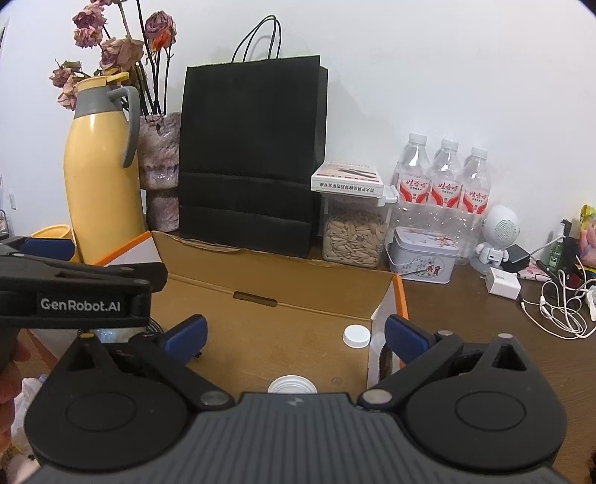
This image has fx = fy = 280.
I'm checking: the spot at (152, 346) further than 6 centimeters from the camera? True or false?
true
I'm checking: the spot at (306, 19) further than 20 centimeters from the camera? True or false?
true
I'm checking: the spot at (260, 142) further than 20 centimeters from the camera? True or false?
true
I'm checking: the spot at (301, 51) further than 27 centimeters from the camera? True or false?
true
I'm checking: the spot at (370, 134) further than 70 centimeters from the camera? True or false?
false
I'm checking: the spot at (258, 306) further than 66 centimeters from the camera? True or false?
false
